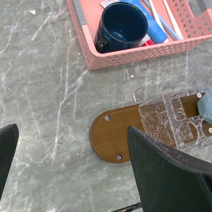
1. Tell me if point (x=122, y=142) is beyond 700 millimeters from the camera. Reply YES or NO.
NO
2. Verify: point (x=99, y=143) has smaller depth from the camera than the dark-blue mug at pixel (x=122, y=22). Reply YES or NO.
YES
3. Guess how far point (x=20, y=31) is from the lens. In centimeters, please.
Roughly 37.8 centimeters from the viewpoint.
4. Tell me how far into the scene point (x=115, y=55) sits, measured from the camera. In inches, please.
Close to 13.8 inches.
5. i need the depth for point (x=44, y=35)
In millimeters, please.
That's 393 millimeters.
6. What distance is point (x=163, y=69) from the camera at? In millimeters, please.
About 473 millimeters.
